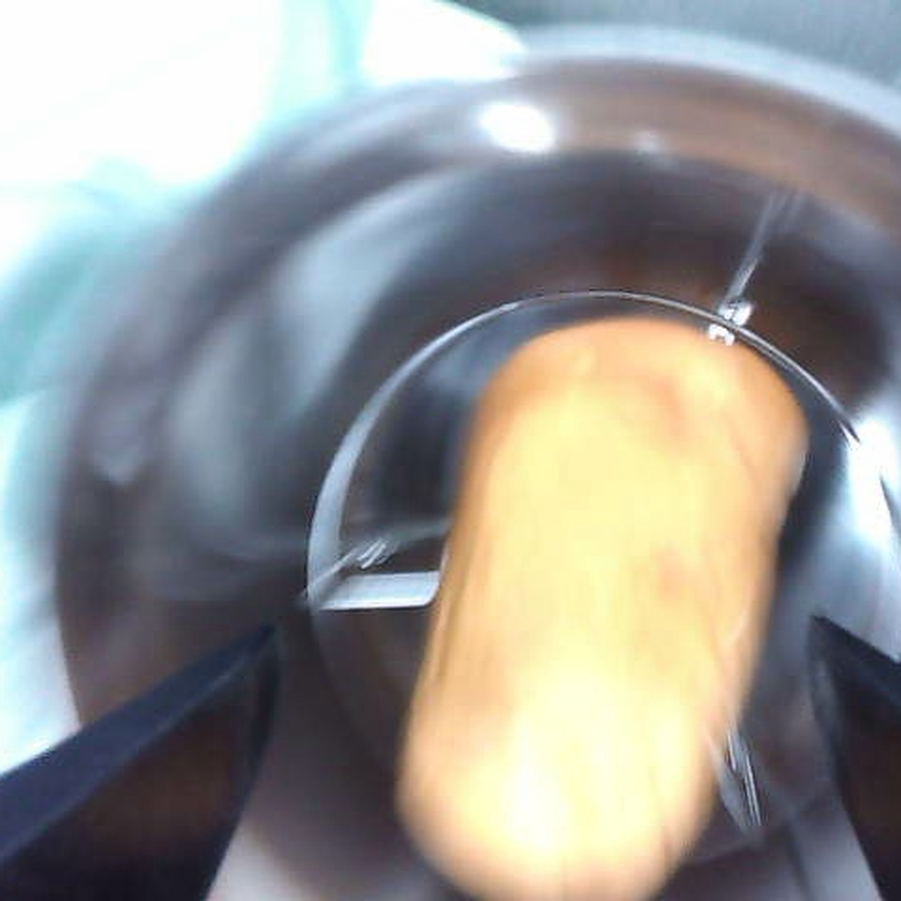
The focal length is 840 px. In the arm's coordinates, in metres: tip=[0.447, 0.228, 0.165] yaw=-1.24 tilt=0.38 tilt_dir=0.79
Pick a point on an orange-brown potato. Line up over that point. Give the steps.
Orange-brown potato: at (595, 601)
Going straight down, the gripper lands at: (551, 651)
Offset right in the image ≈ 0.008 m
Offset up in the image ≈ 0.010 m
Image right, in the arm's axes = (cos(yaw), sin(yaw)) = (cos(-1.24), sin(-1.24)) = (0.325, -0.946)
Image up, in the arm's axes = (-sin(yaw), cos(yaw)) = (0.946, 0.325)
Move = offset right × image right + offset up × image up = 0.008 × (0.325, -0.946) + 0.010 × (0.946, 0.325) = (0.012, -0.004) m
Target = tip + move = (0.447, 0.228) + (0.012, -0.004) = (0.459, 0.224) m
Length of the move = √(0.012² + (-0.004)²) = 0.013 m
Lined up already (within 0.02 m)? 0.013 < 0.02, so yes
